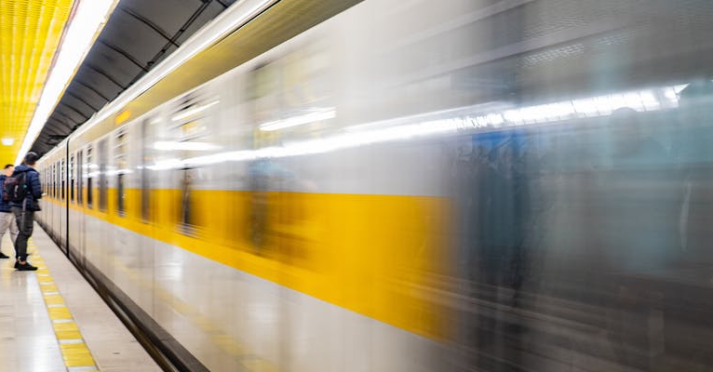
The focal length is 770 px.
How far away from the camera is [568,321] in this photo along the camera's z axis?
5.24 feet

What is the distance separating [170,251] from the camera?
5786 millimetres

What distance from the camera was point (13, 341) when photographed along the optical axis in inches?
290

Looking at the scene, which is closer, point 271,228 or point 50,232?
point 271,228

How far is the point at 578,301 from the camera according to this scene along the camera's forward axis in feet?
5.13

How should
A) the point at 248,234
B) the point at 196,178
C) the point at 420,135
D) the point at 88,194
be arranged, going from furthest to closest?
the point at 88,194 → the point at 196,178 → the point at 248,234 → the point at 420,135

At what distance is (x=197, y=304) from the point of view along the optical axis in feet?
16.5

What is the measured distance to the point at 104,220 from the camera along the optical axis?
385 inches

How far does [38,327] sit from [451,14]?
7.18 meters

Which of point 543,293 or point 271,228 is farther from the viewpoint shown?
point 271,228

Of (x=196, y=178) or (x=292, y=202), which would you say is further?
(x=196, y=178)

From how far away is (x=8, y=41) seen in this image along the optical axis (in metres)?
13.7

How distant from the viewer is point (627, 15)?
4.87 ft

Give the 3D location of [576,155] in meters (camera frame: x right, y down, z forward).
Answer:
(0.47, -0.06, 1.59)

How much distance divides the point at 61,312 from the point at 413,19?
7.91 metres

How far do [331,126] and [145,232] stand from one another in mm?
4369

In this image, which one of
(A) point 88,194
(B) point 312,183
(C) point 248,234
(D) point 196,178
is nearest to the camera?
(B) point 312,183

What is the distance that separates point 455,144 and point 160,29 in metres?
14.1

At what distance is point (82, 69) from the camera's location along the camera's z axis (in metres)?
20.6

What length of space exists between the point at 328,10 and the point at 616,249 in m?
1.83

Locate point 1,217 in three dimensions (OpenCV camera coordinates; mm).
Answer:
(-6333, 572, 14297)

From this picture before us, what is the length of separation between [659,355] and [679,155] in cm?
37

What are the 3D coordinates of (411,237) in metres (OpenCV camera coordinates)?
(0.17, 0.16, 2.29)
